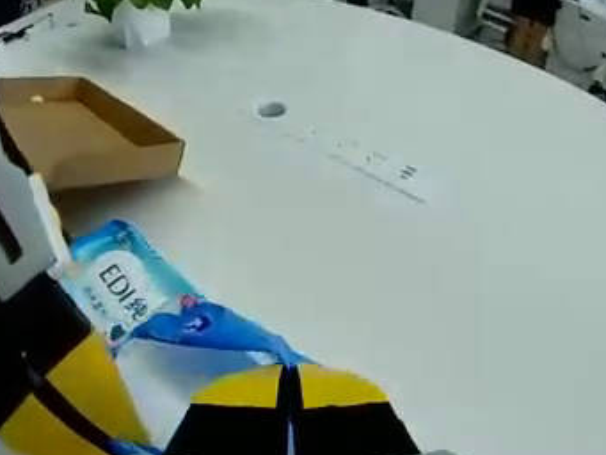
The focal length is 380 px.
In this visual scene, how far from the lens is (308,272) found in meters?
0.329

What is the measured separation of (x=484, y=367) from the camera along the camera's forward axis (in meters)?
0.266

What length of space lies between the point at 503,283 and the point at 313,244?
189 millimetres

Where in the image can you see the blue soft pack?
(157, 297)

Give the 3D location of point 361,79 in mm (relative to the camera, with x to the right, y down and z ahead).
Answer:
(99, -245, 583)

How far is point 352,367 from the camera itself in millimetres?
271

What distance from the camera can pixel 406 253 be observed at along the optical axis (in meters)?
0.345

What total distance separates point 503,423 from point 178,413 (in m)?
0.241

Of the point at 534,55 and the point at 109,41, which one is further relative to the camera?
the point at 534,55

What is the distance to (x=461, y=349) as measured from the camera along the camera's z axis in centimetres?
27.8

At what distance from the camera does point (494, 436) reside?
225 mm

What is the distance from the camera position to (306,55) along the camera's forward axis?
2.122ft

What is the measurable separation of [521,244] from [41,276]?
40.4 cm

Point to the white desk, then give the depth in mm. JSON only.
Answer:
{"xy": [505, 262], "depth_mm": 336}

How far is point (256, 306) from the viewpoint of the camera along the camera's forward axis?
0.306 metres

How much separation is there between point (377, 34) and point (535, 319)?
2.277 feet

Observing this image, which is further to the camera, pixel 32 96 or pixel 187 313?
pixel 32 96

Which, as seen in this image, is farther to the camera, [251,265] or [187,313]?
[251,265]

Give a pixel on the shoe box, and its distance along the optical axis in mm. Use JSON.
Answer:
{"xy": [77, 127], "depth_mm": 422}

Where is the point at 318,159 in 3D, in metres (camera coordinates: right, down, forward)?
(0.019, -0.081, 0.436)
